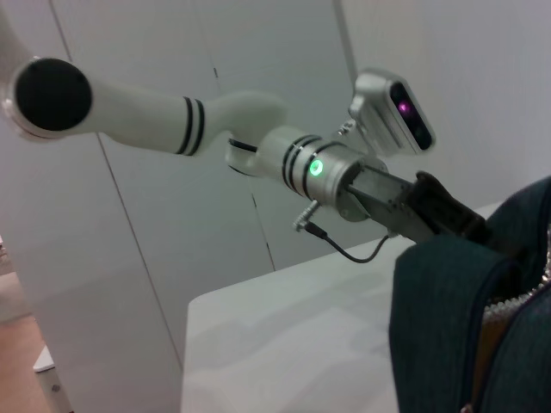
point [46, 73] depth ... 43.1cm
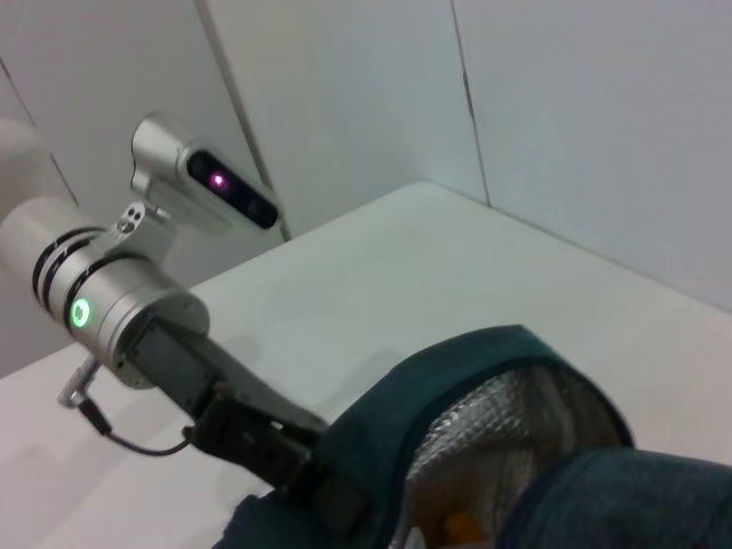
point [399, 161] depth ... 87.7cm
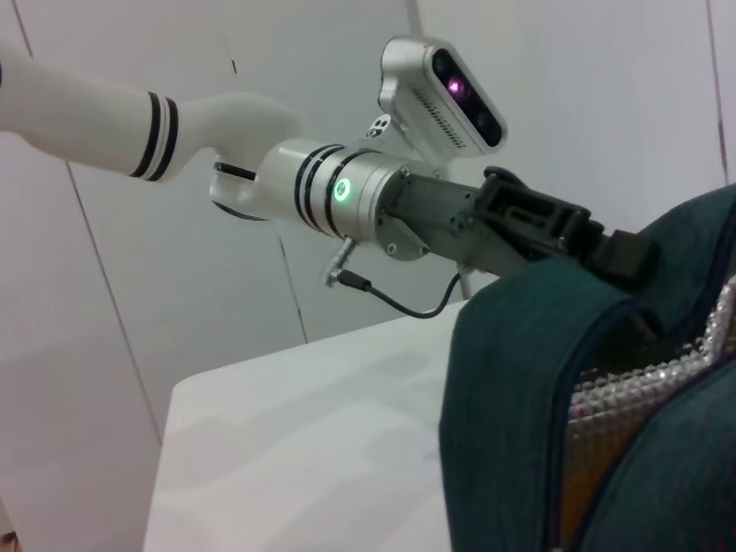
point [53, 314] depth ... 150.5cm
